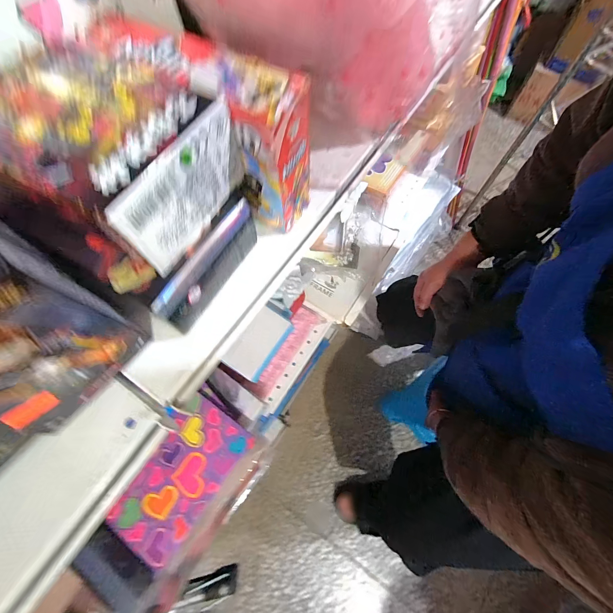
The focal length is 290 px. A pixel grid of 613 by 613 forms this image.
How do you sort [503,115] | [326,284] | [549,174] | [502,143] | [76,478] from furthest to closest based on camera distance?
[503,115] → [502,143] → [326,284] → [549,174] → [76,478]

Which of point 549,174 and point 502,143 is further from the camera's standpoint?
point 502,143

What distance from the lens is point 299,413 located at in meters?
0.999

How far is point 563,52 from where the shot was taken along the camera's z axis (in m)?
1.236

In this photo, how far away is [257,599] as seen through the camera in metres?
0.836

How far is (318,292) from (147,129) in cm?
44.5

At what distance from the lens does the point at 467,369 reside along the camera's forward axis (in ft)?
1.420

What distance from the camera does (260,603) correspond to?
835 mm

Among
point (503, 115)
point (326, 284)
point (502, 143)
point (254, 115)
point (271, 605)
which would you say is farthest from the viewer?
point (503, 115)

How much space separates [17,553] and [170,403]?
0.110 meters

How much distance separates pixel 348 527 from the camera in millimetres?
885

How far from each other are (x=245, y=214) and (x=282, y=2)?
12.8cm

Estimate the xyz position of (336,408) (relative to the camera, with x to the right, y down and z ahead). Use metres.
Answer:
(0.105, 0.362, 1.018)

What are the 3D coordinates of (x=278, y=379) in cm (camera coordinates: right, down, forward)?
(-5.2, 13.3, 52.4)

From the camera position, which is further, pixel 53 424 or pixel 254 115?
pixel 53 424

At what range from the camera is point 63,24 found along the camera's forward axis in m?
0.172

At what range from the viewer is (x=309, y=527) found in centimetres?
89.4

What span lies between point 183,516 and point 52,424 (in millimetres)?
289

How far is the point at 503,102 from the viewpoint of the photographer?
1515 millimetres

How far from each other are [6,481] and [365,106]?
36.0 centimetres

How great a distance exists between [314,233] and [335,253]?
0.310 meters

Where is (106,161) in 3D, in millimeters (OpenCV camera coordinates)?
(-87, -63, 125)

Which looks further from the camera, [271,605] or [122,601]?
[271,605]
